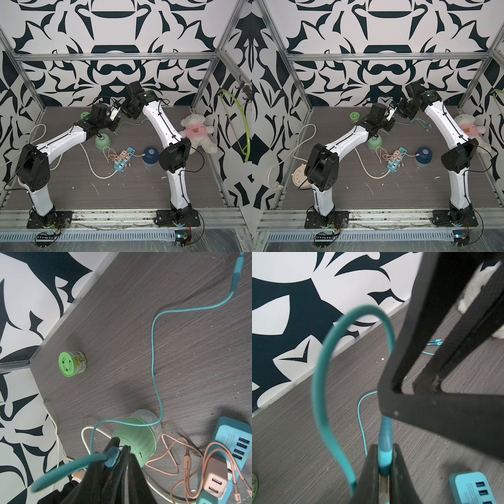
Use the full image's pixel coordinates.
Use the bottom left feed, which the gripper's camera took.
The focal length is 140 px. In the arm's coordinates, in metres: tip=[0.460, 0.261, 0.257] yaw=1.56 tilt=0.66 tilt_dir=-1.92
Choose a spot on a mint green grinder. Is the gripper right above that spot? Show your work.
Mint green grinder: pixel (135, 440)
Spot straight below the gripper: (193, 380)
Error right in the image ≈ -0.065 m
Error up in the image ≈ -0.091 m
Image right, in the arm's axes = (cos(yaw), sin(yaw)) = (cos(1.56), sin(1.56)) = (0.011, 1.000)
Image up, in the arm's axes = (-sin(yaw), cos(yaw)) = (-1.000, 0.011)
Move = error right · image right + error up · image up = -0.065 · (0.011, 1.000) + (-0.091) · (-1.000, 0.011) = (0.090, -0.066) m
Target = tip + move = (0.460, 0.261) + (0.090, -0.066) = (0.550, 0.195) m
Length of the move = √(0.090² + (-0.066)²) = 0.112 m
Lined up (within 0.02 m)? 0.112 ≥ 0.02, so no
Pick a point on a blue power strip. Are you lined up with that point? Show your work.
Blue power strip: pixel (233, 438)
Spot straight below the gripper: (193, 380)
Error right in the image ≈ 0.075 m
Error up in the image ≈ -0.074 m
Image right, in the arm's axes = (cos(yaw), sin(yaw)) = (cos(1.56), sin(1.56)) = (0.011, 1.000)
Image up, in the arm's axes = (-sin(yaw), cos(yaw)) = (-1.000, 0.011)
Move = error right · image right + error up · image up = 0.075 · (0.011, 1.000) + (-0.074) · (-1.000, 0.011) = (0.075, 0.074) m
Target = tip + move = (0.460, 0.261) + (0.075, 0.074) = (0.535, 0.335) m
Length of the move = √(0.075² + 0.074²) = 0.105 m
Lined up (within 0.02 m)? 0.105 ≥ 0.02, so no
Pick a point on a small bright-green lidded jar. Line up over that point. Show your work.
Small bright-green lidded jar: pixel (71, 363)
Spot straight below the gripper: (193, 380)
Error right in the image ≈ -0.298 m
Error up in the image ≈ 0.012 m
Image right, in the arm's axes = (cos(yaw), sin(yaw)) = (cos(1.56), sin(1.56)) = (0.011, 1.000)
Image up, in the arm's axes = (-sin(yaw), cos(yaw)) = (-1.000, 0.011)
Move = error right · image right + error up · image up = -0.298 · (0.011, 1.000) + 0.012 · (-1.000, 0.011) = (-0.015, -0.298) m
Target = tip + move = (0.460, 0.261) + (-0.015, -0.298) = (0.445, -0.037) m
Length of the move = √((-0.015)² + (-0.298)²) = 0.298 m
Lined up before moving (within 0.02 m)? 0.298 ≥ 0.02, so no
